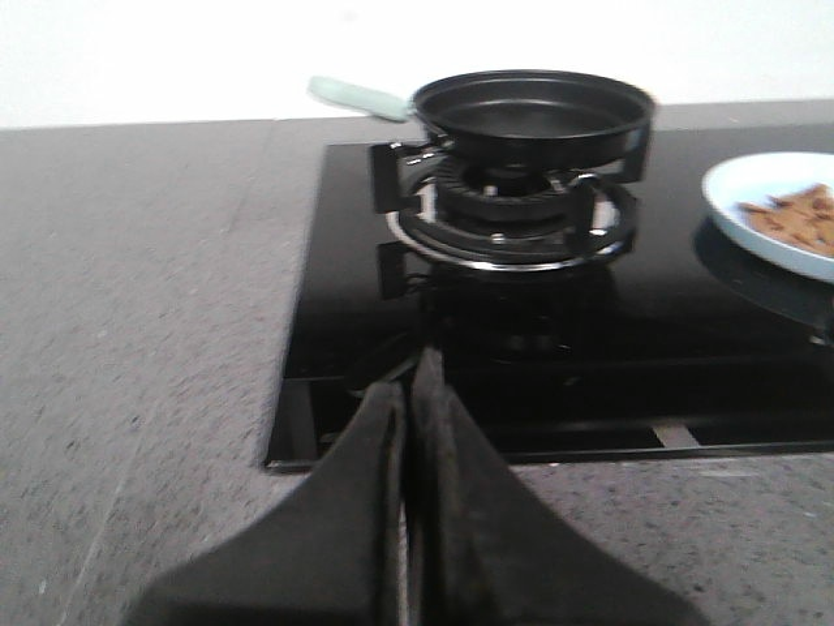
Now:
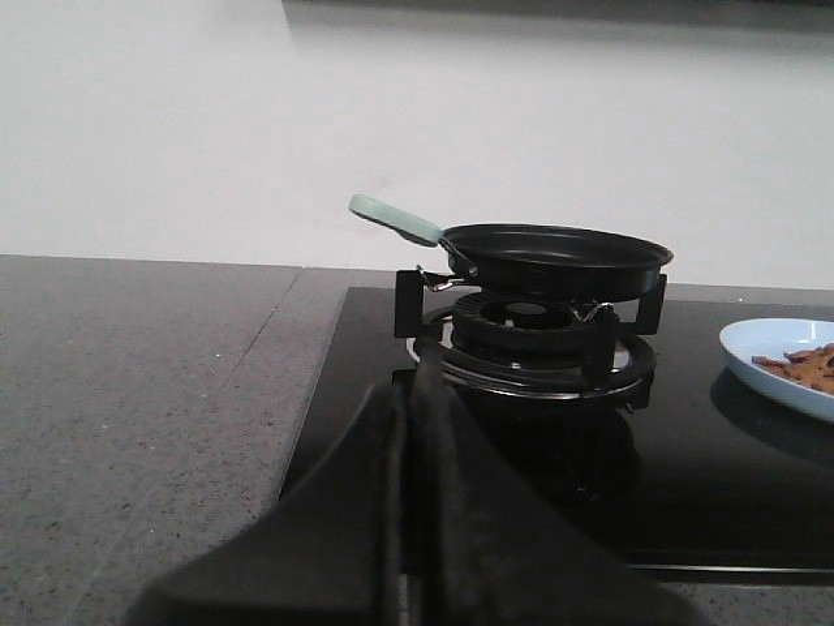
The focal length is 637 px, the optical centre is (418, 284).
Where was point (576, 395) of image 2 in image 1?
[558, 265]
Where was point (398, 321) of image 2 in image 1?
[376, 198]
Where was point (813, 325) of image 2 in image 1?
[801, 159]
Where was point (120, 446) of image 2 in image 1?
[120, 355]
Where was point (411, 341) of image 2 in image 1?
[392, 214]
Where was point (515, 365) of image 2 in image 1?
[497, 237]
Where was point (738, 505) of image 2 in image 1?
[704, 372]
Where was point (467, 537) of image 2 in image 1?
on the gripper
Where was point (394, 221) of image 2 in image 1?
[359, 102]
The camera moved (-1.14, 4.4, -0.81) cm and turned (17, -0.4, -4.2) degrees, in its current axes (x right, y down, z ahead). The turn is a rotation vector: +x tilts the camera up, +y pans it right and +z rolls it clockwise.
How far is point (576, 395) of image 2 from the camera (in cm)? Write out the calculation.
Same point in image 1: (558, 265)
Lens distortion: small
Without the rotation = (558, 265) rotated by (-17, 0.4, 4.2) degrees = (562, 469)
Disparity in y = 469 - 395 = 74 px
Pixels from centre = 469 - 284 = 185 px
Depth = (focal length * move down - pixels from centre * move ahead) / disparity = (637 * 4.4 - 185 * (-0.81)) / 74 = (2802.8 - (-149.85)) / 74 = 2952.65 / 74 = 39.9 cm
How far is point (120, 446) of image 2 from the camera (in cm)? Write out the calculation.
Same point in image 1: (120, 355)
Lens distortion: small
Without the rotation = (120, 355) rotated by (-17, 0.4, 4.2) degrees = (91, 534)
Disparity in y = 534 - 446 = 88 px
Pixels from centre = 534 - 284 = 250 px
Depth = (focal length * move down - pixels from centre * move ahead) / disparity = (637 * 4.4 - 250 * (-0.81)) / 88 = (2802.8 - (-202.5)) / 88 = 3005.3 / 88 = 34.2 cm
